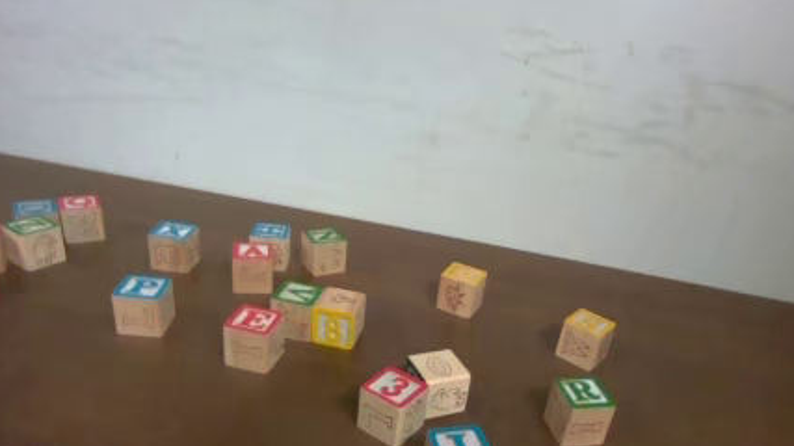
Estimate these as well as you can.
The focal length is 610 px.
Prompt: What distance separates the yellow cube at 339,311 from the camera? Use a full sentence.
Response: Measured from the camera, the yellow cube at 339,311 is 41.7 cm away.

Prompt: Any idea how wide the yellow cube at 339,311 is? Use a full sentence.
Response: To grasp the yellow cube at 339,311, the gripper must open about 3.6 cm.

